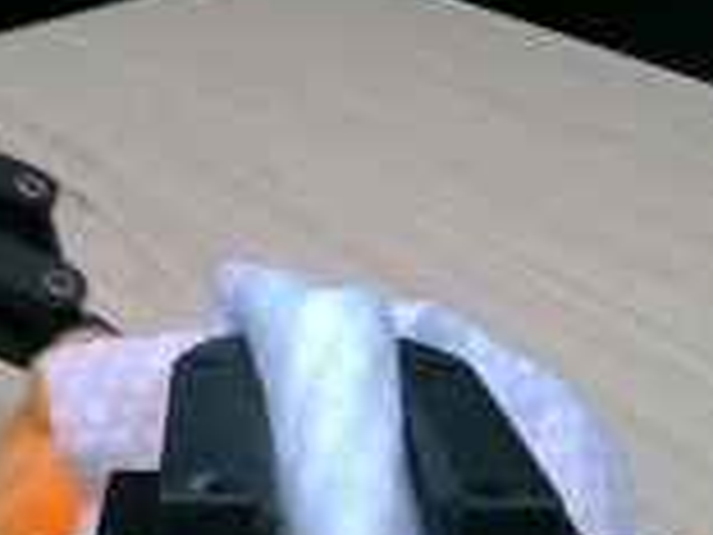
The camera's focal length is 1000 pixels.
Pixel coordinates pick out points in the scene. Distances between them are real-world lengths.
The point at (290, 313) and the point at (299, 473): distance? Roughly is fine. 18 mm
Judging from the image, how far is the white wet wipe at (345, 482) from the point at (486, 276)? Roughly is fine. 318 mm
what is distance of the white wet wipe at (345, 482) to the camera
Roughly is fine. 85 mm
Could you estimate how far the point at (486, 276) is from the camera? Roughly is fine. 399 mm
